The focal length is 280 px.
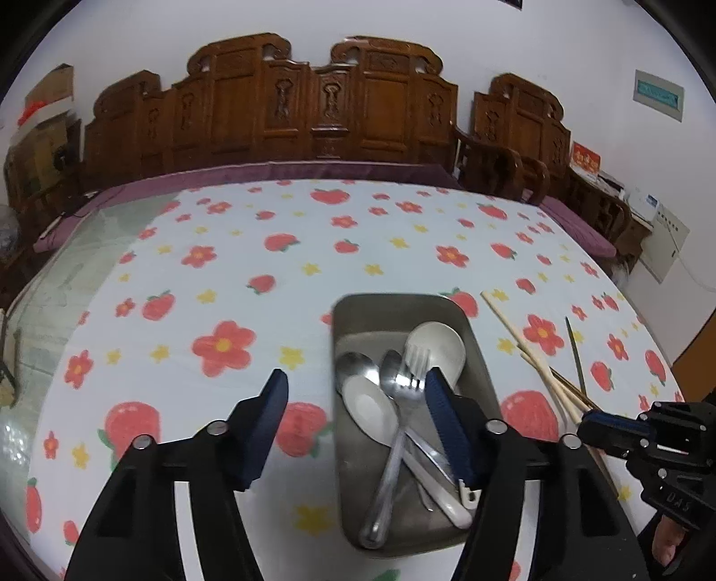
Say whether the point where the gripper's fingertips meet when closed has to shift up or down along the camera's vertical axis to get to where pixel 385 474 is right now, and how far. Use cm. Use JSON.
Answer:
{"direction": "down", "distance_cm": 9.5}

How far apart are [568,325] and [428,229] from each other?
28.4cm

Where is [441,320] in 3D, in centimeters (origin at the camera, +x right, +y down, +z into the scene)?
(8.2, 1.6, 26.0)

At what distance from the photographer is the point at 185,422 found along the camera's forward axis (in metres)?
0.191

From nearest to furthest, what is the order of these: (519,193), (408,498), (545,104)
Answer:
(408,498)
(519,193)
(545,104)

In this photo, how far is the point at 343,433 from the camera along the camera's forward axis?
0.668 ft

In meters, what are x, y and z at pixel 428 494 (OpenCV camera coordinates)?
(0.054, 0.145, 0.168)

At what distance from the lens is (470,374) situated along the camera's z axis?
0.729ft

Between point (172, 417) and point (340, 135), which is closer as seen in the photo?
point (172, 417)

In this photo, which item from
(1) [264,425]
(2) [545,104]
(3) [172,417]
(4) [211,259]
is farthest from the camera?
(2) [545,104]

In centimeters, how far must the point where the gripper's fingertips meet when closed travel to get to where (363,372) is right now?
9.2

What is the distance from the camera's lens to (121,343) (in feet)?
0.769

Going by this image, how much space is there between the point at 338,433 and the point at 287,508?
7.6cm

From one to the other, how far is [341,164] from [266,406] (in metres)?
1.148

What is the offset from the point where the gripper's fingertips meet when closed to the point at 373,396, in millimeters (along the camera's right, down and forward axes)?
(13, 39, 79)

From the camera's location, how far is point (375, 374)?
221 millimetres

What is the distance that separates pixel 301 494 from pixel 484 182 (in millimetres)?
1043

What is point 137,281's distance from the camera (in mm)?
310

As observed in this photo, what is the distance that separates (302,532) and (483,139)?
1.548 meters

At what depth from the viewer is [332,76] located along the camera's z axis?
0.914m

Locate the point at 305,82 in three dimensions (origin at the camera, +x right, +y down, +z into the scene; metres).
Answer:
(-0.232, -0.989, 0.917)

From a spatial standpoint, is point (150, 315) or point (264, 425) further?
point (150, 315)

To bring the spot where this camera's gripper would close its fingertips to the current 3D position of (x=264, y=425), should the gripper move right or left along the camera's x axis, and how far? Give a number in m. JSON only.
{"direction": "left", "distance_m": 0.031}

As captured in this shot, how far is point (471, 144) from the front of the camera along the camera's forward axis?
913 mm

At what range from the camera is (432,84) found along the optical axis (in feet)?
3.120

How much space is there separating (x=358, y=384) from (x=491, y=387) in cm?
10.6

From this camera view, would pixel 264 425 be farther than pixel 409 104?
No
